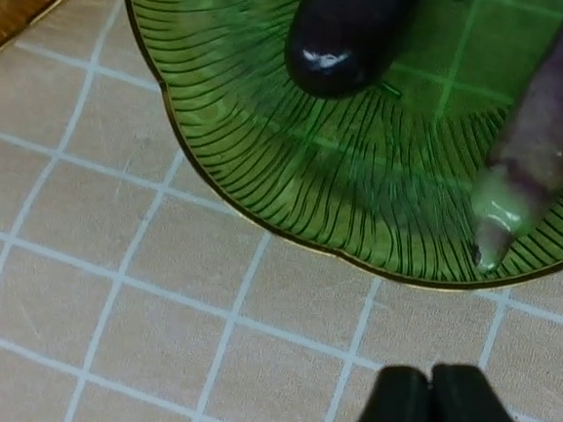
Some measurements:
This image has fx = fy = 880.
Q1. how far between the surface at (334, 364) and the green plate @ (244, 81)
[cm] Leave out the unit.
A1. 12.1

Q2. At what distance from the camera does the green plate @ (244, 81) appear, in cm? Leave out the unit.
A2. 36.8

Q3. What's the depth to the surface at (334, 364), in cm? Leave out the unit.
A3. 34.9

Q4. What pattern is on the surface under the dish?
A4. A grid of pale lines

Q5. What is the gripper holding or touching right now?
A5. The gripper doesn't appear to be holding or touching anything.

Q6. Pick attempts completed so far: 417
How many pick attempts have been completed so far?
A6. So far, 417 pick attempts have been completed.

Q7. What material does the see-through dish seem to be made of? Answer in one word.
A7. Glass

